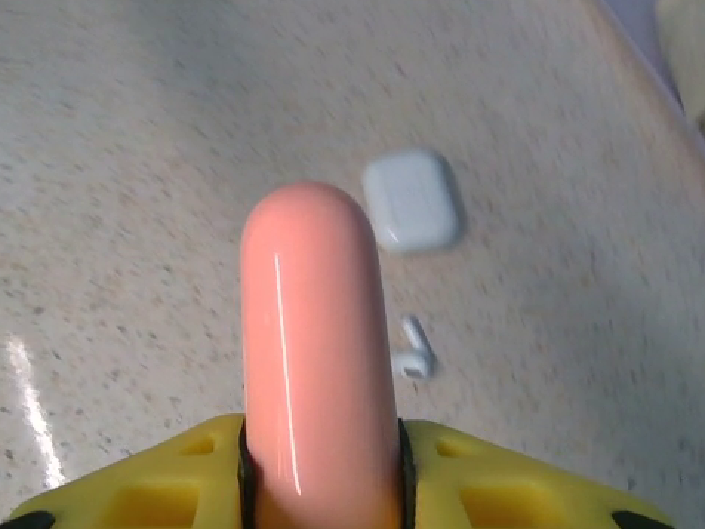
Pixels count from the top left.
Point (613, 345) has a depth from the camera of 11.7 inches.
As the crow flies, point (477, 486) to point (415, 175) is 9.8 inches.
A string stretched from point (613, 345) to point (171, 27) would measure 13.0 inches.
From point (175, 513) to point (461, 203) it is 10.8 inches.
